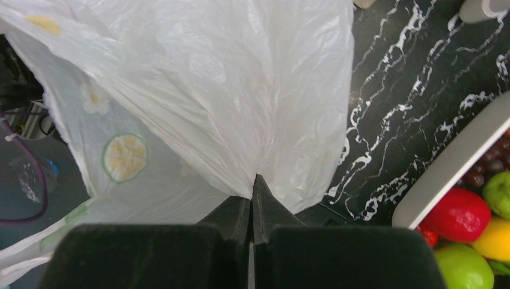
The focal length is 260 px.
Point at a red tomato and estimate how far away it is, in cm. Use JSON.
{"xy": [457, 219], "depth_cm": 34.7}
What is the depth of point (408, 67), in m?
0.40
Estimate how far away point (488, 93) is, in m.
0.41
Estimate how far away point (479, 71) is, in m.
0.40
